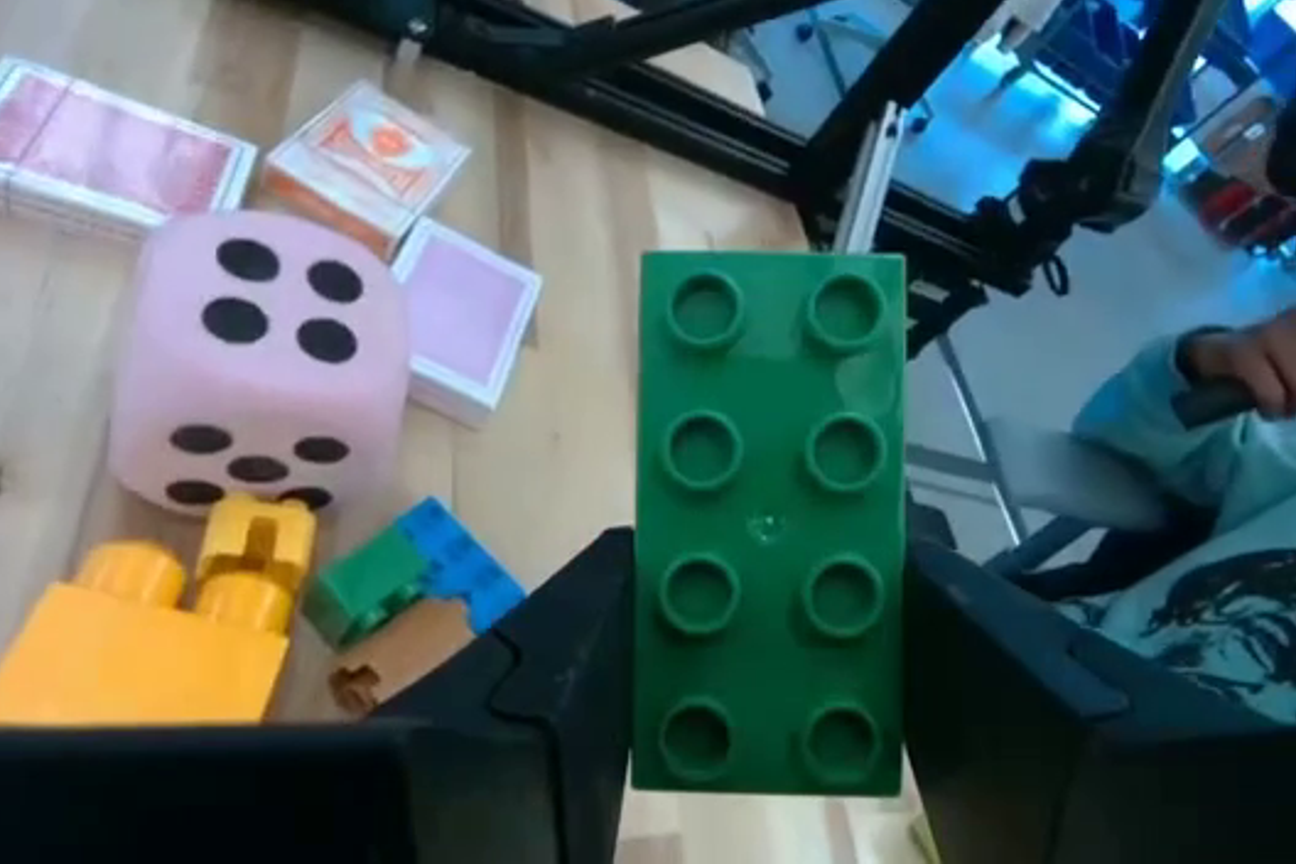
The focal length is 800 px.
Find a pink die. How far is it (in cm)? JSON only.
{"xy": [263, 362], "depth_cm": 23.1}
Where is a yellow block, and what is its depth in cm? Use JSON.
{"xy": [111, 663], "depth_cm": 21.3}
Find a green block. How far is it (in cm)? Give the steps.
Position in the image: (771, 327)
Edges: (766, 791), (772, 253)
Span in pixels = sqrt((772 - 766)^2 + (791 - 253)^2) = 538 px
Physical span: about 6.2 cm
Depth = focal length * physical span / span in pixels = 800 * 6.2 / 538 = 9.2 cm
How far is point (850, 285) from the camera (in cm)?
9.4
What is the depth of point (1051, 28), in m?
3.835
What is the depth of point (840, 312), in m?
0.094
